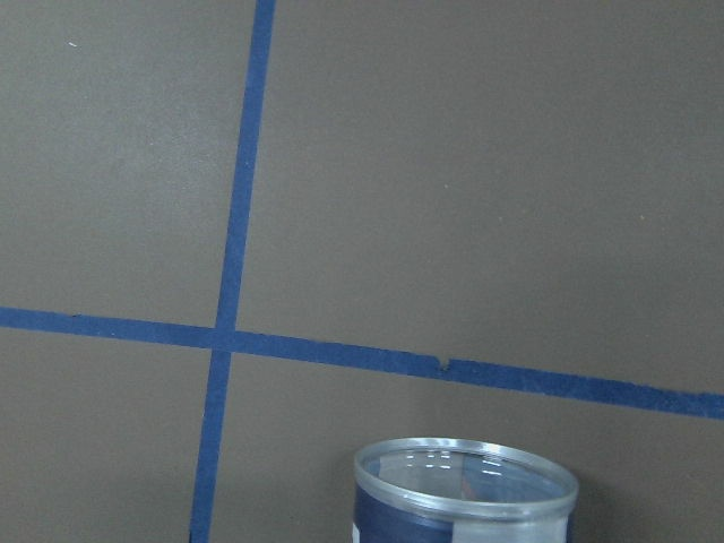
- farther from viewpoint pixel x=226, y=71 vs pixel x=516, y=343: pixel x=226, y=71
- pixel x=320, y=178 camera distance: 0.24 m
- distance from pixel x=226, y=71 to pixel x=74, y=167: 0.09 m
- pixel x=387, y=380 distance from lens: 0.23 m
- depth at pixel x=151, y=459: 0.25 m
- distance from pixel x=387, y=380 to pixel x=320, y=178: 0.10 m
